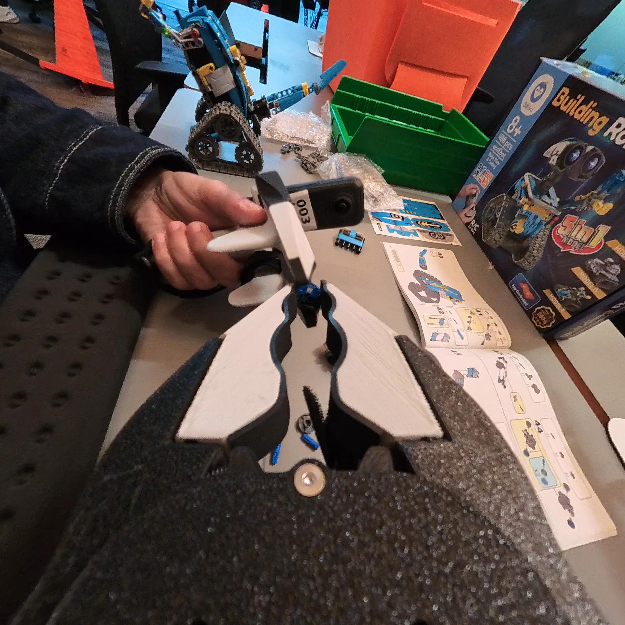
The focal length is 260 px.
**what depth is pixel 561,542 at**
21.9 cm.

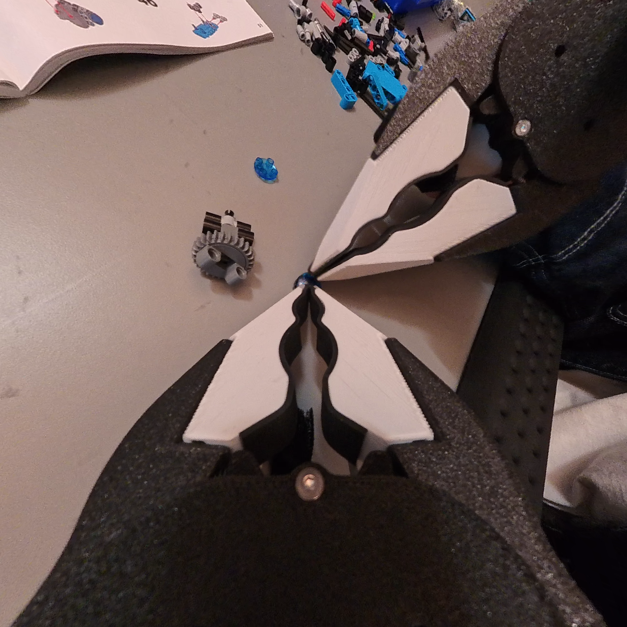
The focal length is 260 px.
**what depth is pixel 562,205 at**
12.0 cm.

